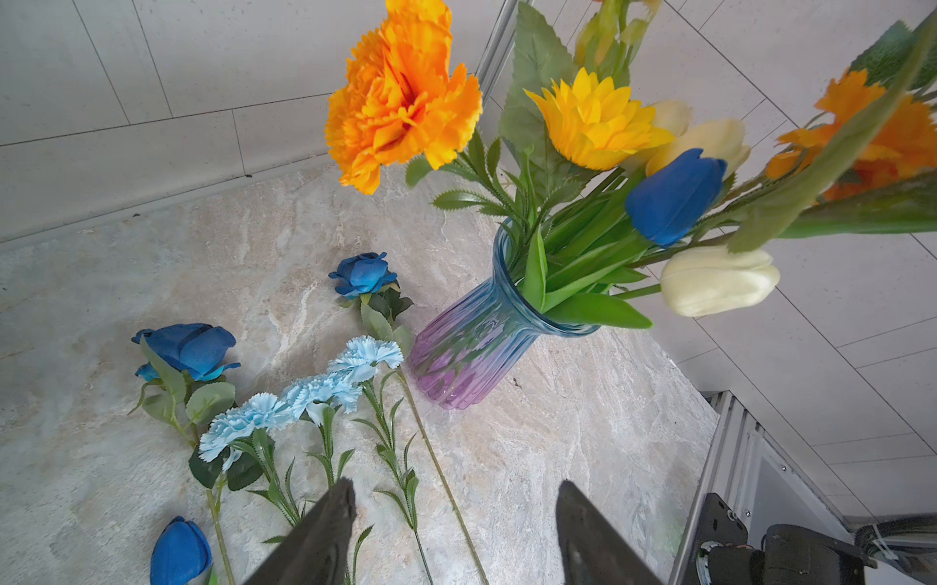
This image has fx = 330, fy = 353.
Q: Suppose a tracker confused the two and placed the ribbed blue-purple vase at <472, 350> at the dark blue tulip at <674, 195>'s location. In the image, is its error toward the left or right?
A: right
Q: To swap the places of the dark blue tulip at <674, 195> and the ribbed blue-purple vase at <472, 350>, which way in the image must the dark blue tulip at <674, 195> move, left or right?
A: left
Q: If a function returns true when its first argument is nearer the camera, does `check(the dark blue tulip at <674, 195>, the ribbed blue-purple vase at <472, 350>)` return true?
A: yes
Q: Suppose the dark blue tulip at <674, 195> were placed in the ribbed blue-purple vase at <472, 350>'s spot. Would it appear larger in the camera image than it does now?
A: no
